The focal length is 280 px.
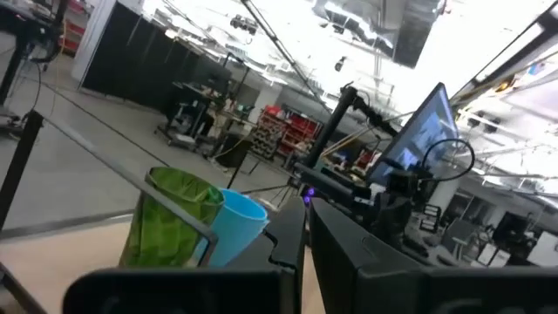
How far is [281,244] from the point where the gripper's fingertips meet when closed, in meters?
0.044

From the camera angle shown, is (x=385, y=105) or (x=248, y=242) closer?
(x=248, y=242)

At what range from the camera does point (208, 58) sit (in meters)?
4.995

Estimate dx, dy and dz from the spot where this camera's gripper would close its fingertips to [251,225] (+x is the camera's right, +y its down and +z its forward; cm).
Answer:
(-5.0, 6.7, 26.6)

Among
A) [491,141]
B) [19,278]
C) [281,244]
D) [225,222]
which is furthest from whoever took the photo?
[491,141]

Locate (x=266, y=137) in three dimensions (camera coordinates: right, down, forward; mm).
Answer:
(-262, -400, 4941)

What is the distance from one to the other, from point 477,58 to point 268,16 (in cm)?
312.0

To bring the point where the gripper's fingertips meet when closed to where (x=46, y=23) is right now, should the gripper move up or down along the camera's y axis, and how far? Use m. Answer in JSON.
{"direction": "up", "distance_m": 1.240}

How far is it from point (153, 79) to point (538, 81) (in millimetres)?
5415

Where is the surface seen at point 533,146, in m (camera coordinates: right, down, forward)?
(3.610, -0.204, 4.006)

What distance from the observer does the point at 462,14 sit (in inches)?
112.42

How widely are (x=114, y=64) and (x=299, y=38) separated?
9.912 feet

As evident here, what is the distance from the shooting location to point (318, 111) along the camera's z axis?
4919 mm

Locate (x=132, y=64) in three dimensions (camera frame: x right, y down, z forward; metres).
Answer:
(-2.442, -1.559, 4.587)

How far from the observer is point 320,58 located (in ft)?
15.469

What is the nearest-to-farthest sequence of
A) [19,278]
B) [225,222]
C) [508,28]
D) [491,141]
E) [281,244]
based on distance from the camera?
1. [281,244]
2. [19,278]
3. [225,222]
4. [508,28]
5. [491,141]

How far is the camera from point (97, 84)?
4.369 meters

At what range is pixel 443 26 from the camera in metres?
3.133

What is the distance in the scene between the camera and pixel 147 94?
4827 millimetres

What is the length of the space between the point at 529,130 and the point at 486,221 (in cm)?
143.3

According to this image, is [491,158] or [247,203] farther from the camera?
[491,158]

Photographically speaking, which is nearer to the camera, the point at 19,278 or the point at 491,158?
the point at 19,278

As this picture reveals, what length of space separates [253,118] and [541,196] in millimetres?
4439

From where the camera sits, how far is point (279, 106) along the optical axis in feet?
16.297

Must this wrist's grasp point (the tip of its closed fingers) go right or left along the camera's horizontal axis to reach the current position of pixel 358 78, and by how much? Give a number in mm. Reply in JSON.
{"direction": "right", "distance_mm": 1275}

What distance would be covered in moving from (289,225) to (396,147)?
1021 millimetres

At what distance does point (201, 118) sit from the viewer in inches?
186.41
